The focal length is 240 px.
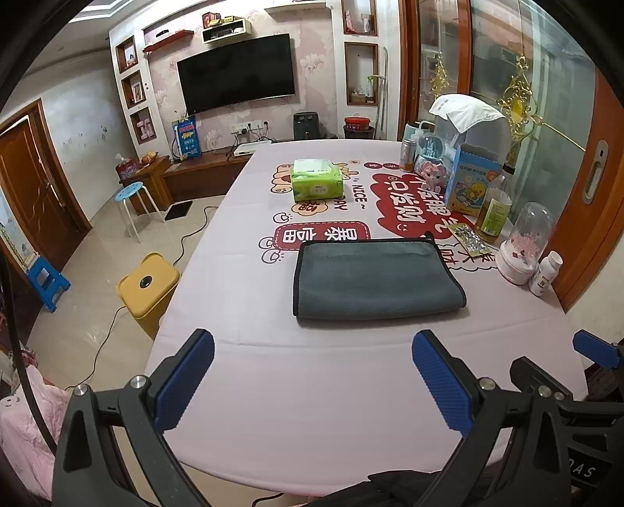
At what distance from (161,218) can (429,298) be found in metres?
2.438

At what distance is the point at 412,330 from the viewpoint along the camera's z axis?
355 mm

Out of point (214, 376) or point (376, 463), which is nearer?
point (376, 463)

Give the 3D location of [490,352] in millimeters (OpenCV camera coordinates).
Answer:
(304, 150, 303)

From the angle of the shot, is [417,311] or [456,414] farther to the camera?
[417,311]

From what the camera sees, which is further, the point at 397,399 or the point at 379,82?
the point at 379,82

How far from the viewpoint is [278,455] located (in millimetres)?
240

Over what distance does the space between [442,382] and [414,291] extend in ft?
1.097

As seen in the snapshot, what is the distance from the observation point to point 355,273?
0.433 m

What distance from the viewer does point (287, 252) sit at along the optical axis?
50.3cm

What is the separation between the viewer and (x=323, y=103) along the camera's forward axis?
1870 millimetres

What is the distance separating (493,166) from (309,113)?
1830mm

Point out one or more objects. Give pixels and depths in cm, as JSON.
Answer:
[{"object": "grey towel", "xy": [374, 277], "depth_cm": 42.3}, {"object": "green tissue pack", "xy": [317, 185], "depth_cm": 60.0}, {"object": "yellow stool", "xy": [148, 283], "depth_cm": 87.3}, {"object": "pink table", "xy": [312, 390], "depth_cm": 30.5}]

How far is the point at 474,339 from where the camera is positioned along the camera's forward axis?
32.6cm

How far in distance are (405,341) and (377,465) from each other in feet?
0.643

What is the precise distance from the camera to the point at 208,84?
5.386 ft

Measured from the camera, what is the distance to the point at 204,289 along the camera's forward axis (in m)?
0.445

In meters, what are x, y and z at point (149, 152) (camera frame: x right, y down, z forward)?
(-1.768, -1.226, 1.986)
